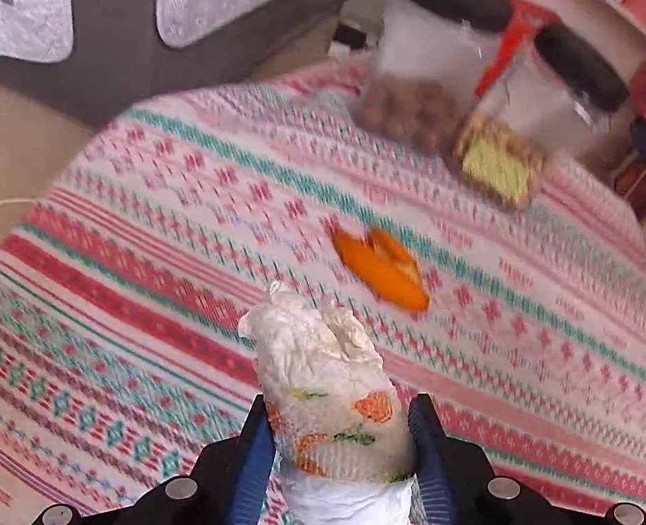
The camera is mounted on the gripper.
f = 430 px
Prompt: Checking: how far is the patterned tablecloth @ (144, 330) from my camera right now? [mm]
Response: around 232 millimeters

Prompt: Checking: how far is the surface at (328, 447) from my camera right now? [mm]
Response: around 103 millimeters

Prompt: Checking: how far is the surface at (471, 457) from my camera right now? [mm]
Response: around 86 millimeters

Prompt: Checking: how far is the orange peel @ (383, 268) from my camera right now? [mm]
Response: around 287 millimeters

